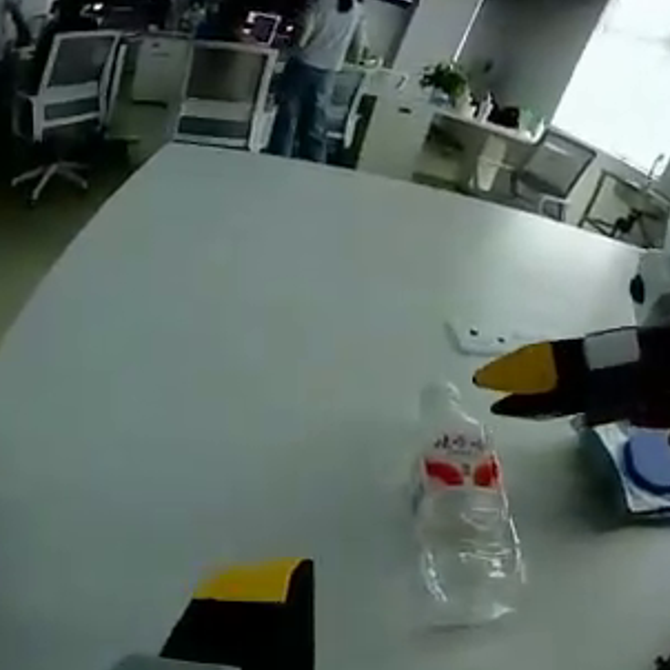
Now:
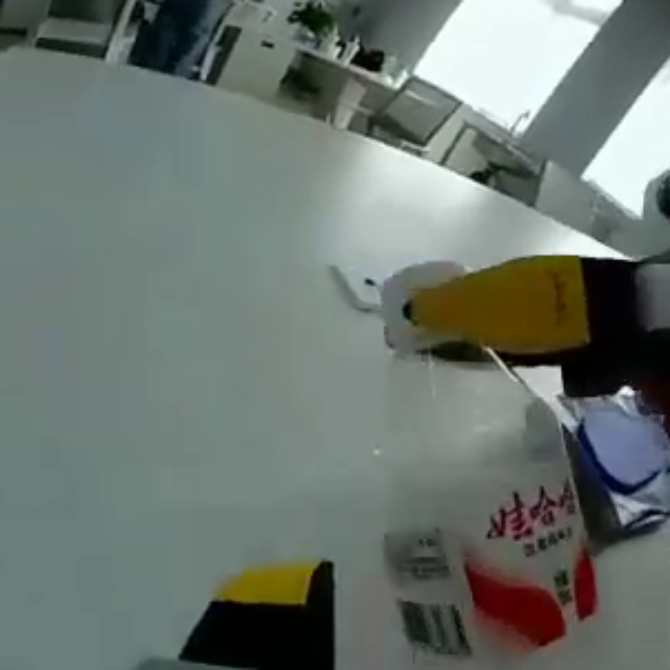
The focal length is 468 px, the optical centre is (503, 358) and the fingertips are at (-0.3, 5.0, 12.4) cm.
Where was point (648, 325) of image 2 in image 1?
[590, 368]
